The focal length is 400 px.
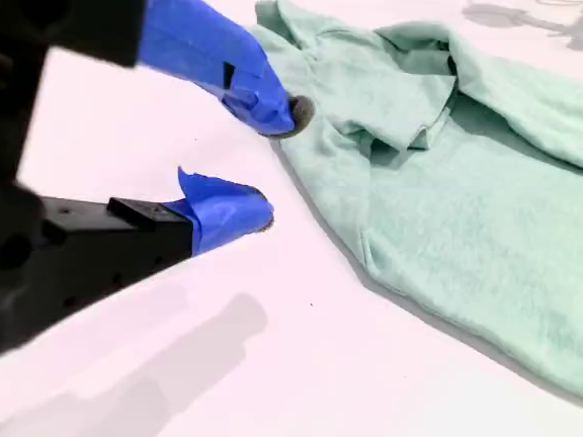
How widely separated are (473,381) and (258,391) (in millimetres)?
100

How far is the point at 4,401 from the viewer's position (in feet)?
0.60

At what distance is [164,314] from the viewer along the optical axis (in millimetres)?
211

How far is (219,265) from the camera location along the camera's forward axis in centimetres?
22.9

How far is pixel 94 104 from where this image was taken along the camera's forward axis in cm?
33.8

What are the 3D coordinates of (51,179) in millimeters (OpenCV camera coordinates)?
(-168, -27, 280)

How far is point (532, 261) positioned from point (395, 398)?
4.58 inches

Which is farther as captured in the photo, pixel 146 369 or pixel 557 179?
pixel 557 179

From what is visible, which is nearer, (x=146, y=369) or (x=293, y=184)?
(x=146, y=369)

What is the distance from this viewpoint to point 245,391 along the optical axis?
0.601ft

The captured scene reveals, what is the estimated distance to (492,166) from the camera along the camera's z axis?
27.4cm

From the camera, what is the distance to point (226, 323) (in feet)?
0.68

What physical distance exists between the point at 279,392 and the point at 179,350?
0.05 meters

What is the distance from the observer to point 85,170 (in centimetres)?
28.4

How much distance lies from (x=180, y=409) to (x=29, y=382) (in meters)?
0.08

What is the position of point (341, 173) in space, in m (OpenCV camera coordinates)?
(0.033, -0.029, 0.262)

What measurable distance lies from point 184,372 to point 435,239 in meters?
0.16

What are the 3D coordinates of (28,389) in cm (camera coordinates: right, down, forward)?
(-12.4, 8.1, 18.7)

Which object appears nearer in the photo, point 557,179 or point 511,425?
point 511,425

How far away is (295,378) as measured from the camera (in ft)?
0.61

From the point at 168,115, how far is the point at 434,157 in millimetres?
209
